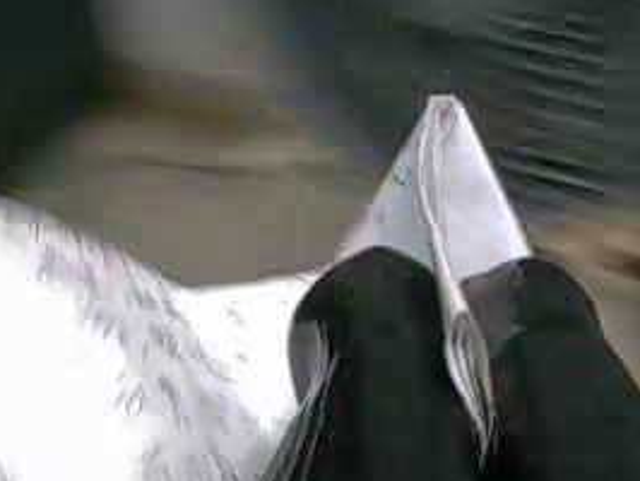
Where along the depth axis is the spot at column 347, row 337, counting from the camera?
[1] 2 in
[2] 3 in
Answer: [2] 3 in
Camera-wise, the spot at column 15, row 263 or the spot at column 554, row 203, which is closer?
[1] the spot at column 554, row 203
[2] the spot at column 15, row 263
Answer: [2] the spot at column 15, row 263
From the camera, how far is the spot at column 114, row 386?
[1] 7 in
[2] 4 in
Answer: [2] 4 in
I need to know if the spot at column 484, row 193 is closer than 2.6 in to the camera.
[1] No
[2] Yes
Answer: [1] No
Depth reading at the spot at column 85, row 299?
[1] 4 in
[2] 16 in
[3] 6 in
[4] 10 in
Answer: [1] 4 in
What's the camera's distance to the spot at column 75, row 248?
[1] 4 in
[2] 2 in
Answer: [1] 4 in
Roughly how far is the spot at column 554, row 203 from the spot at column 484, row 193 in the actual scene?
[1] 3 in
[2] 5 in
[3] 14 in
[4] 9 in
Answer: [3] 14 in
